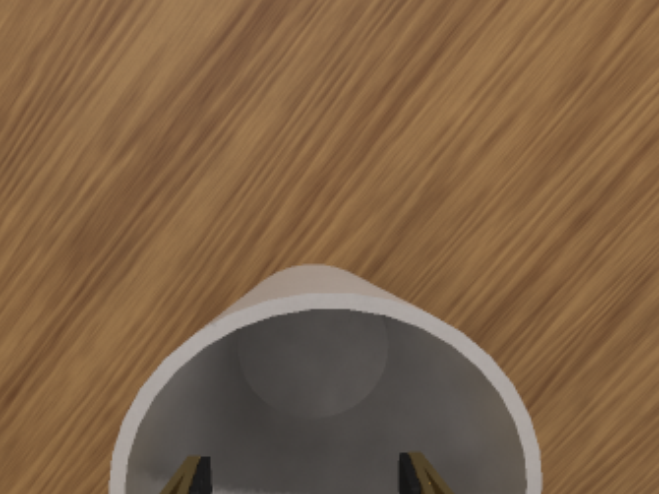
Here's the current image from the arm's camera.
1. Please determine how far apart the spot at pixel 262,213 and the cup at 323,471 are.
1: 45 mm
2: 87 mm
2
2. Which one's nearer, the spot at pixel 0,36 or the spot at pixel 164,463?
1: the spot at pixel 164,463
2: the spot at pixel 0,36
1
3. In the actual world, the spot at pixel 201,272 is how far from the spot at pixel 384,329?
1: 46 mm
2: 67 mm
2
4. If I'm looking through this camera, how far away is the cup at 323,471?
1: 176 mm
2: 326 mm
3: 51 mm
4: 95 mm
1
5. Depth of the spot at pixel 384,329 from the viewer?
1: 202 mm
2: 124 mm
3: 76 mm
1
